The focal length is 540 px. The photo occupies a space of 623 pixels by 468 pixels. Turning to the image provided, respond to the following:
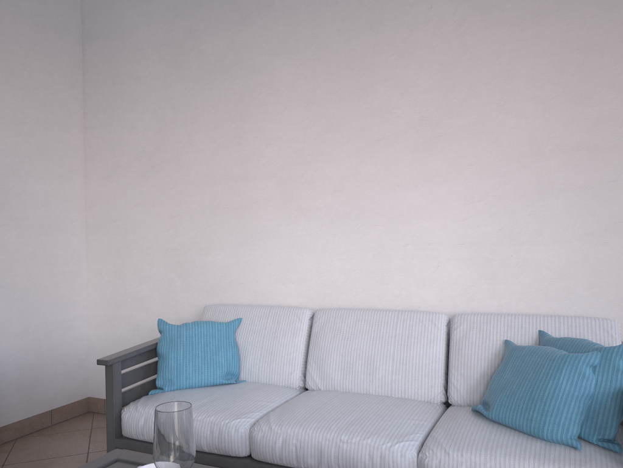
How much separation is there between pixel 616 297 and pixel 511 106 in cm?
94

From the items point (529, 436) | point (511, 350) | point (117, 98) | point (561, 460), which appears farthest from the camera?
point (117, 98)

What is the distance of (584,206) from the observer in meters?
2.33

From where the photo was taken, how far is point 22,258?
10.4 feet

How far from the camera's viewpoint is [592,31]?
2.32 m

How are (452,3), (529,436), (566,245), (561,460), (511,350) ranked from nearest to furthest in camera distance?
(561,460), (529,436), (511,350), (566,245), (452,3)

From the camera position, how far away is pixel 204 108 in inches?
125

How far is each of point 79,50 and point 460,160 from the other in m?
2.62

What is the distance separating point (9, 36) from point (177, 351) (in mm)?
2112

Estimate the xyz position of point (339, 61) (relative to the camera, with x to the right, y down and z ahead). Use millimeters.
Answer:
(148, -900, 2815)

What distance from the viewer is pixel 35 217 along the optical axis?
10.7 ft

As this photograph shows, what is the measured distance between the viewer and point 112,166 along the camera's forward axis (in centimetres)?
349

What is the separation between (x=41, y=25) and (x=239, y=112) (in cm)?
141

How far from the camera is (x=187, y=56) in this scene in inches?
127

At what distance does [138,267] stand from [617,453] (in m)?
2.71

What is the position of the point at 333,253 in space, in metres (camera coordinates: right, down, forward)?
(0.12, 0.10, 2.83)

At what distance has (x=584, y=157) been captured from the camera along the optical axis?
233 cm

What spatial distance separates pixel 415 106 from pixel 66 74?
2292mm

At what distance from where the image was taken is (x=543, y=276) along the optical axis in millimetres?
2398

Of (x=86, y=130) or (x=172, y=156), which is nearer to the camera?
(x=172, y=156)

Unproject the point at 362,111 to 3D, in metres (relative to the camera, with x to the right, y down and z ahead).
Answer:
(0.26, -0.62, 2.76)

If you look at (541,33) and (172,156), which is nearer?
(541,33)

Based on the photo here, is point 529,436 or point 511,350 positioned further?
point 511,350
